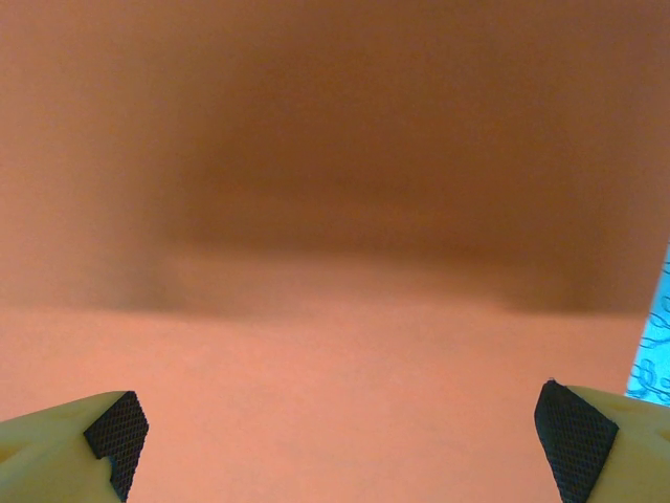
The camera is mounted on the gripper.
Query: Quick one: depth of pixel (31,18)? (Unit: cm)
Result: 9.8
Query: Tell me how far into the scene pixel (367,313) sits, measured from the camera. (Unit: cm)
Result: 11.8
Query: Can you tell how far pixel (248,191) is from the camera? (Unit: cm)
Result: 10.9
Query: how far apart pixel (248,191) and pixel (306,342)
(Unit: cm)
Result: 4.7
